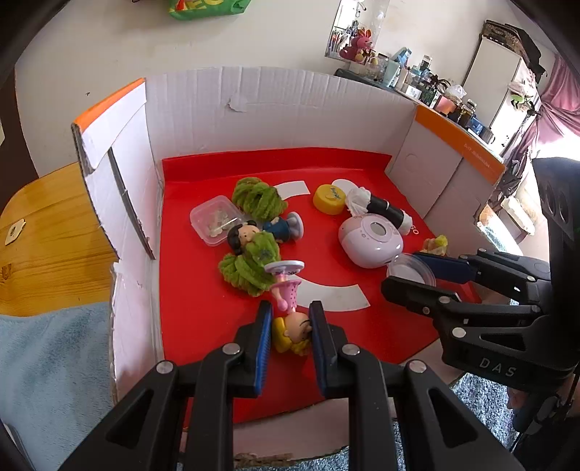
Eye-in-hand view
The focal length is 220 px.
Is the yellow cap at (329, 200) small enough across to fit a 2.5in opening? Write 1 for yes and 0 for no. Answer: 1
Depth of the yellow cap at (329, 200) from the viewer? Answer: 187mm.
